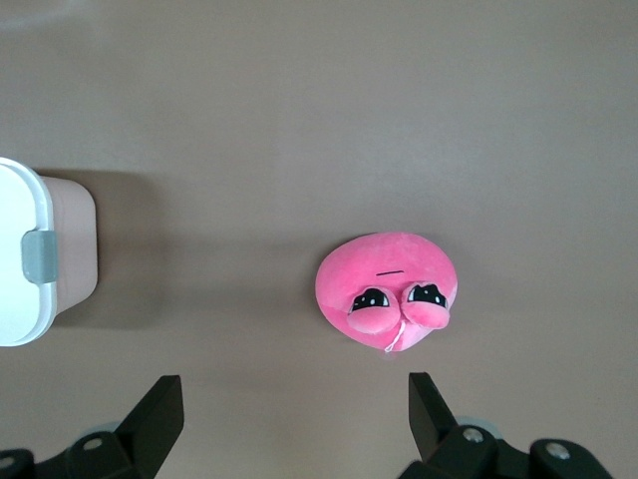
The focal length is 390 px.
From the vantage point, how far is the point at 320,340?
624mm

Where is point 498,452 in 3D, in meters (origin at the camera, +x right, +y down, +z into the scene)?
(0.047, 0.056, 0.102)

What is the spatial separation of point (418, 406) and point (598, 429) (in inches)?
26.72

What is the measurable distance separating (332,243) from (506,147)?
298 millimetres

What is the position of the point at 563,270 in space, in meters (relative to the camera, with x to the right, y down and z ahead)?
(0.372, 0.046, 0.587)

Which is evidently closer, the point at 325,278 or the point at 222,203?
the point at 325,278

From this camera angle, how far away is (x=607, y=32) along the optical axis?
0.543m

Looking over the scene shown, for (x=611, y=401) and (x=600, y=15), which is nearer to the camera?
(x=600, y=15)

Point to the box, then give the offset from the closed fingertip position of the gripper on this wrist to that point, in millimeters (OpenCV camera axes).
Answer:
(40,255), offset (-335, -42, 306)

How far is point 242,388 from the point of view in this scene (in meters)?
0.642

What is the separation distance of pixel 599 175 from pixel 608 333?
0.246m

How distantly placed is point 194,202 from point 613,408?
0.741 m

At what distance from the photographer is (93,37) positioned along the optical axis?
0.586 metres

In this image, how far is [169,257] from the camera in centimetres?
62.2

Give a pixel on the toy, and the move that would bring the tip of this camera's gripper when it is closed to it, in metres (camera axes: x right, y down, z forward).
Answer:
(386, 289), offset (0.087, -0.003, 0.287)

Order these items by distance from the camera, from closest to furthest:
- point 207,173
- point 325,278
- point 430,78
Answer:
point 325,278 < point 430,78 < point 207,173

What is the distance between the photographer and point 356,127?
58.0cm

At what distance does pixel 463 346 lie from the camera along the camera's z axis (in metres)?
0.611

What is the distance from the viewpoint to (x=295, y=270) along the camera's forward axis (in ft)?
2.009
